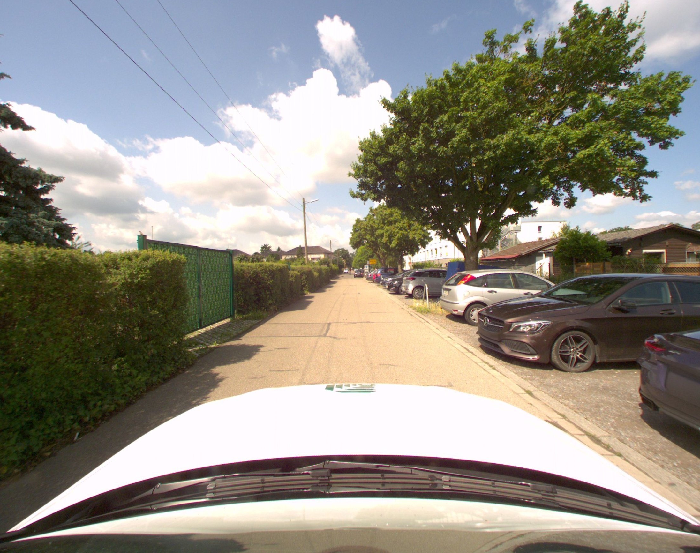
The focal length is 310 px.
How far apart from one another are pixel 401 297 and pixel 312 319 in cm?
744

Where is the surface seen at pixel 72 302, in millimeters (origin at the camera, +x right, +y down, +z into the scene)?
(-2738, 249, 3030)

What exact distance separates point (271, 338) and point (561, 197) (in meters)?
11.0

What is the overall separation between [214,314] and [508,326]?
712 cm

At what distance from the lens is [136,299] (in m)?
4.48

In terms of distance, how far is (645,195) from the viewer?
28.0 feet

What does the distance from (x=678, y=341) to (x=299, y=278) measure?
1540cm

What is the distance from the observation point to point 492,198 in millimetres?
10565

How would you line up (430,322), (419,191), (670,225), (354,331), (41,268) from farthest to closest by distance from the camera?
(670,225)
(419,191)
(430,322)
(354,331)
(41,268)

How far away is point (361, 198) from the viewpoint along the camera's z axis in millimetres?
13460

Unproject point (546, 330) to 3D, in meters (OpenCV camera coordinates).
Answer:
(2.89, 0.78, 4.62)

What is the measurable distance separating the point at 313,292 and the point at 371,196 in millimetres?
9928

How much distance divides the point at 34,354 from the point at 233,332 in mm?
4824

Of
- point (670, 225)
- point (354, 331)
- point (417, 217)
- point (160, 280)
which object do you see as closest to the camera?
point (160, 280)

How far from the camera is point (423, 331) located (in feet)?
24.6

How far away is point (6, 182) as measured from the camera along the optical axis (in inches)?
552

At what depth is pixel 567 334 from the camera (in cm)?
462

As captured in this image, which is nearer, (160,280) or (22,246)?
(22,246)

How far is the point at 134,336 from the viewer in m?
4.38

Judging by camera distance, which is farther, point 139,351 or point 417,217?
point 417,217

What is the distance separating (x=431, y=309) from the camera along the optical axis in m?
10.6

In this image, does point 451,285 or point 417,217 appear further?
point 417,217

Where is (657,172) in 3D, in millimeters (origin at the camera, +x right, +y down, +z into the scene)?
(8844, -2960, 8927)
